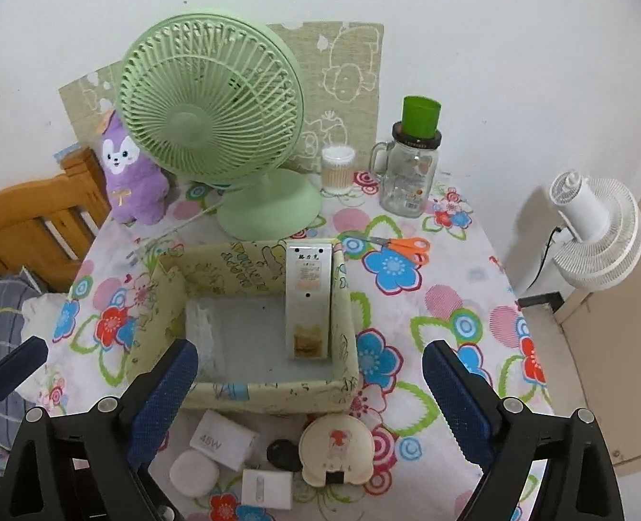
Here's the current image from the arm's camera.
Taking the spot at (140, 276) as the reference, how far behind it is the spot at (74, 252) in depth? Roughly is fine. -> Depth difference is 0.21 m.
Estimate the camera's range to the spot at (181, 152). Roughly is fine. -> Roughly 0.28 m.
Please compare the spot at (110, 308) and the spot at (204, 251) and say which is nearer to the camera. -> The spot at (204, 251), I think.
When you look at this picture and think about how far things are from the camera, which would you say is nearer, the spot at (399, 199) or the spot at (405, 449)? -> The spot at (405, 449) is closer.
